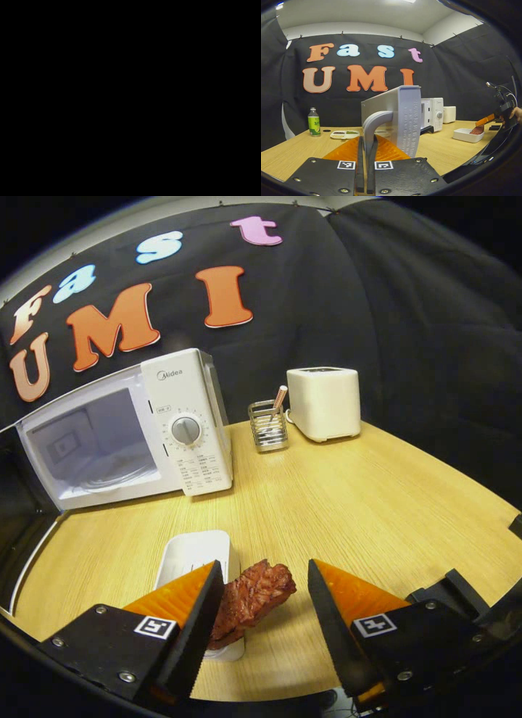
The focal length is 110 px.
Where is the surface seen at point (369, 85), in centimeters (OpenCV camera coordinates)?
(-19.2, -12.8, 94.9)

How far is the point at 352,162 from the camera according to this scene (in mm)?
69

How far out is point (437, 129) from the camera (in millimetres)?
571

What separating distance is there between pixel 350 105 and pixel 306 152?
647 mm

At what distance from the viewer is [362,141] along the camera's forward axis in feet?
0.409

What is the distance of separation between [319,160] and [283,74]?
1.158 meters

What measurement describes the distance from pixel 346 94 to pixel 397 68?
57.8cm

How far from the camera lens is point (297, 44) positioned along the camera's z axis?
0.717 meters

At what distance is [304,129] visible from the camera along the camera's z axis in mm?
737

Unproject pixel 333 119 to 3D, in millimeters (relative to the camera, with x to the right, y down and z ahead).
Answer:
(-492, 215, 814)

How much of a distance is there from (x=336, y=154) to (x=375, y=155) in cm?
3.8

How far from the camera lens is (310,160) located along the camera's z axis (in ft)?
0.180

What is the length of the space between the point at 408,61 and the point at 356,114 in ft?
2.741

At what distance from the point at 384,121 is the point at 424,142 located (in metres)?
0.401

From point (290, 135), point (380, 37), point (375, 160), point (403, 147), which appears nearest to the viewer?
point (375, 160)

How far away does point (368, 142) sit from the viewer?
11.7 centimetres

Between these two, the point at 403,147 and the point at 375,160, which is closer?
the point at 375,160

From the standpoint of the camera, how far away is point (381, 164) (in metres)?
0.073

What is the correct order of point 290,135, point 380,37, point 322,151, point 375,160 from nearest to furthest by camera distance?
point 375,160 → point 322,151 → point 290,135 → point 380,37

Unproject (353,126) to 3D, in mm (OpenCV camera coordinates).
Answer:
(-327, 285, 878)

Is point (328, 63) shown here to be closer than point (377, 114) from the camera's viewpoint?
No

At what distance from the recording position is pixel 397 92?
129 millimetres

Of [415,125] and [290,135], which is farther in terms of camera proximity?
[290,135]
